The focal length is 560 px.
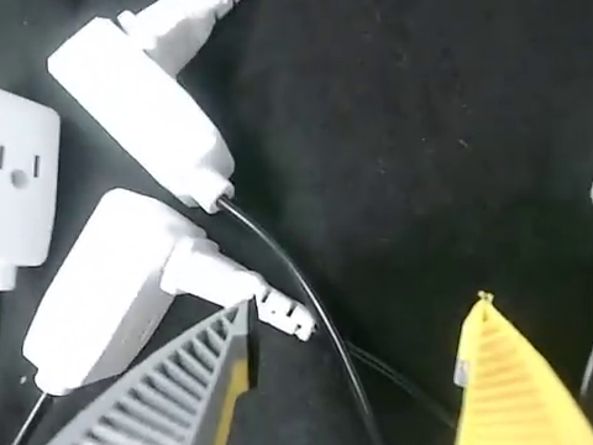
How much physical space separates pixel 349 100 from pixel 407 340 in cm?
6.4

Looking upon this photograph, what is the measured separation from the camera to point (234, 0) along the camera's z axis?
0.531 ft

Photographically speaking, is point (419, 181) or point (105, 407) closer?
point (105, 407)

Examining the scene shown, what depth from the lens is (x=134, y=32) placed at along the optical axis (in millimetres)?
147

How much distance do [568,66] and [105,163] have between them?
0.423ft

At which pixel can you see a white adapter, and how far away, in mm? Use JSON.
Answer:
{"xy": [104, 293], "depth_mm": 134}

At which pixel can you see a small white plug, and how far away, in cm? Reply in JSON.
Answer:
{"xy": [277, 307], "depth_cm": 13.6}

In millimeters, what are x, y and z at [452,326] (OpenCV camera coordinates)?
(37, 25, 136)

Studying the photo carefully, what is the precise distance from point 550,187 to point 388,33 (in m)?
0.057

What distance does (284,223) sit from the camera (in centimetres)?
15.1

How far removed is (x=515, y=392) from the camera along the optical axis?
0.095m

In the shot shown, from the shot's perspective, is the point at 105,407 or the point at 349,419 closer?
the point at 105,407

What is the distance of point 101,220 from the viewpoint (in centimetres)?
13.5

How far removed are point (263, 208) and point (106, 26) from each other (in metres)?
0.062

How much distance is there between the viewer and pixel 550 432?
0.283 ft

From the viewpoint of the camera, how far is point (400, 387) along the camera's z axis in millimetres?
137

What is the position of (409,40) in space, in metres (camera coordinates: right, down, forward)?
(0.030, -0.048, 0.150)

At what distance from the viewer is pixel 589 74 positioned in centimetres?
13.8
